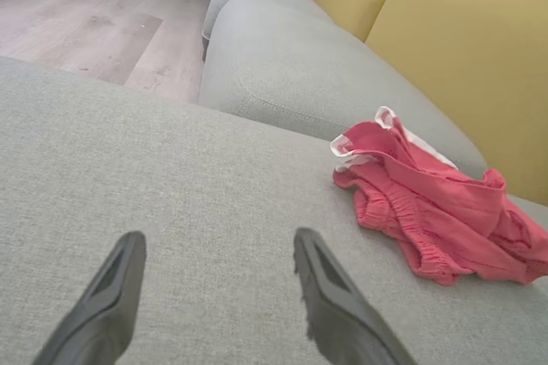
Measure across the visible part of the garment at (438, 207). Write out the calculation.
Real size ~ 19.2 cm
Edges: (350, 128), (524, 283)
Size in the image = sqrt((524 - 350)**2 + (283 - 128)**2) = 233 px
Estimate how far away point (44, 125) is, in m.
0.32
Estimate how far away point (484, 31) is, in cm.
93.3
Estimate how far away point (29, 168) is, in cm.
26.7
